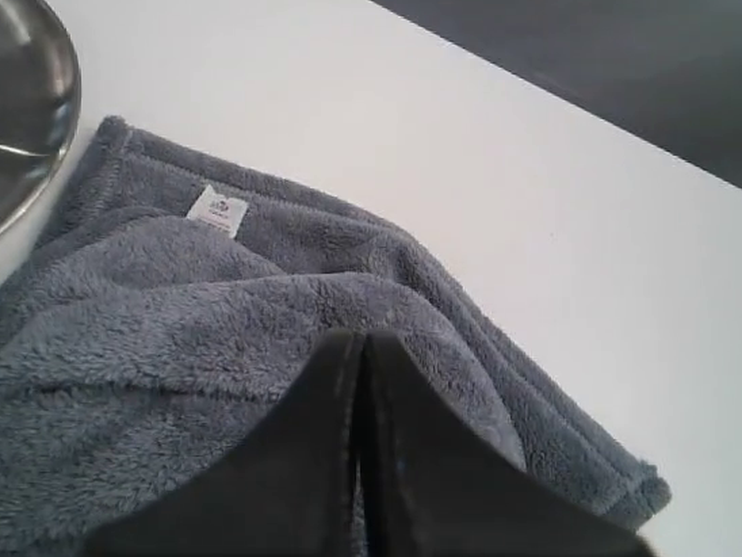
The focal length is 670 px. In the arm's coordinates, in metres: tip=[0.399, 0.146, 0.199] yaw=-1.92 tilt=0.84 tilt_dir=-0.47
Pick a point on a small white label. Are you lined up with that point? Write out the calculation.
Small white label: pixel (215, 212)
Going straight down, the gripper lands at: (275, 511)
Gap right in the image: about -0.043 m
Gap up in the image: about 0.154 m
Image right, in the arm's axes = (cos(yaw), sin(yaw)) = (cos(-1.92), sin(-1.92)) = (-0.342, -0.940)
Image up, in the arm's axes = (-sin(yaw), cos(yaw)) = (0.940, -0.342)
Move = gap right * image right + gap up * image up = -0.043 * (-0.342, -0.940) + 0.154 * (0.940, -0.342) = (0.159, -0.012) m
New position = tip + move = (0.399, 0.146) + (0.159, -0.012) = (0.558, 0.134) m
Length of the move = sqrt(0.159^2 + (-0.012)^2) = 0.159 m
Lined up (within 0.02 m)? 0.159 >= 0.02, so no
